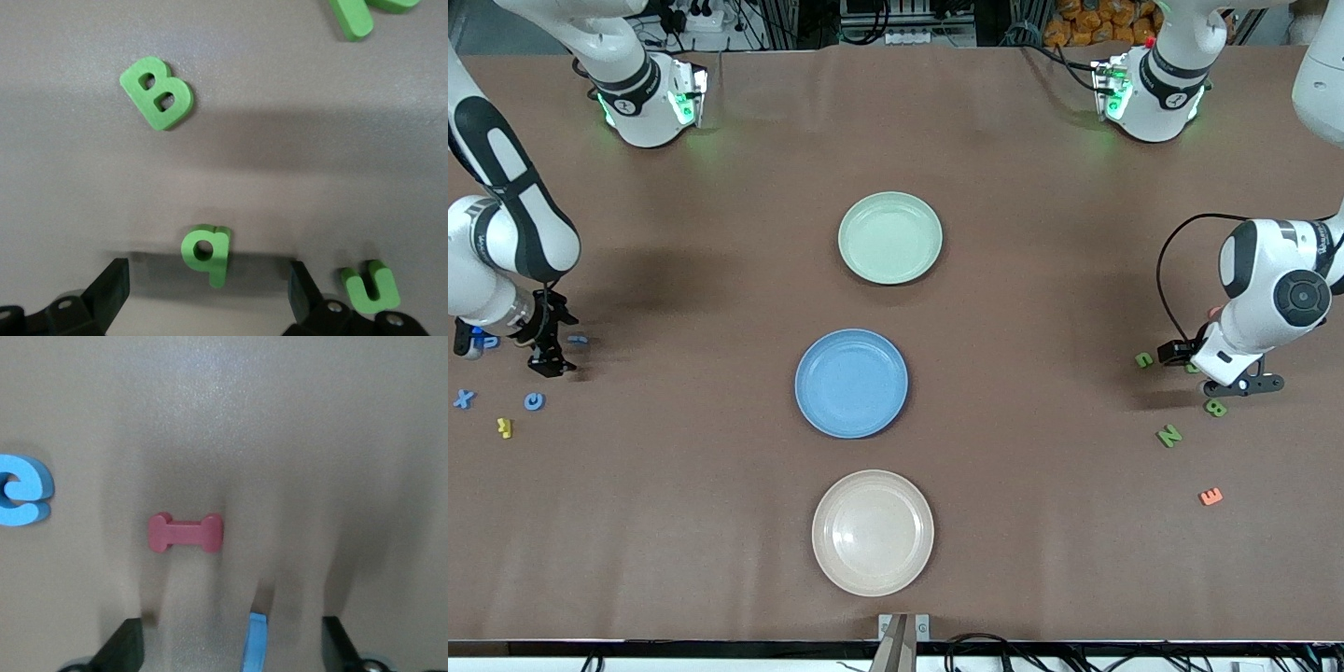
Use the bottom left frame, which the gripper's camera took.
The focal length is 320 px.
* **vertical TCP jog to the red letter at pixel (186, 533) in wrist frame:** Up: 50 mm.
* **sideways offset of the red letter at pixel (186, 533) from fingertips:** Left: 19 mm.
